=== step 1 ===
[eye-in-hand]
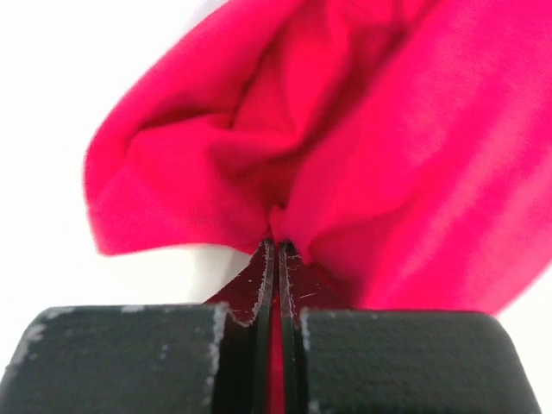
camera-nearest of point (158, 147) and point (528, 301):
Point (158, 147)
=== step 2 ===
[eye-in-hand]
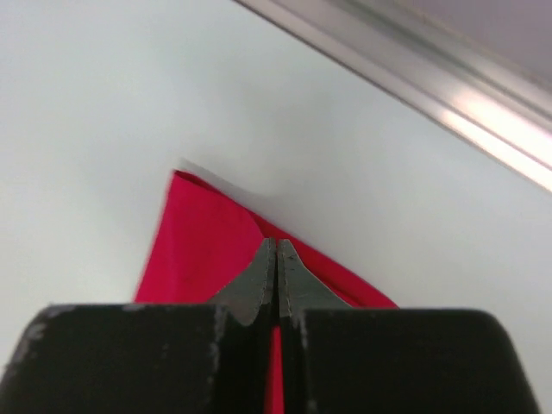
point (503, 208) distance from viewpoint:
172 millimeters
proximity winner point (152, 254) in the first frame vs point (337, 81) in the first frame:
Point (337, 81) in the first frame
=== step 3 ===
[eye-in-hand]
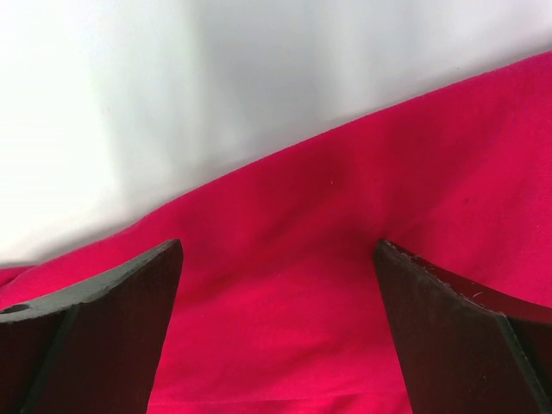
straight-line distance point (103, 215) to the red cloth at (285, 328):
115 millimeters
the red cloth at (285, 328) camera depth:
177 millimeters
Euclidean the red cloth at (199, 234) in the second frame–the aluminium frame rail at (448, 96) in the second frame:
175 millimeters
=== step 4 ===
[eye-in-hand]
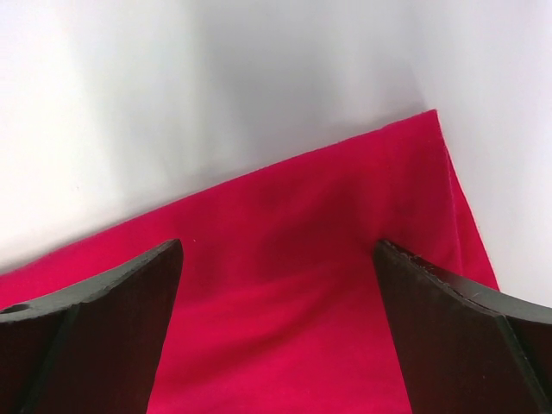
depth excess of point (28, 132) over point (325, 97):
31 millimeters
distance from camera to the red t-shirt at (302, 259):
160 millimeters
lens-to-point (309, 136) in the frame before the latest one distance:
148 millimeters
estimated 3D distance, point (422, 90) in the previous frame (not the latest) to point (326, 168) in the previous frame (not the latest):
49 millimeters
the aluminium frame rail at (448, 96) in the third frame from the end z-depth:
200 millimeters
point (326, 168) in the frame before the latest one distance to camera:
149 millimeters
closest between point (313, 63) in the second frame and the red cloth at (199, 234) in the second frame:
Point (313, 63) in the second frame
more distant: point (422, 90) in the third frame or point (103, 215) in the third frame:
Point (103, 215) in the third frame
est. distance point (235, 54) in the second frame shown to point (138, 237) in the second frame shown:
141 millimeters
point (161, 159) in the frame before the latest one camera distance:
165 millimeters
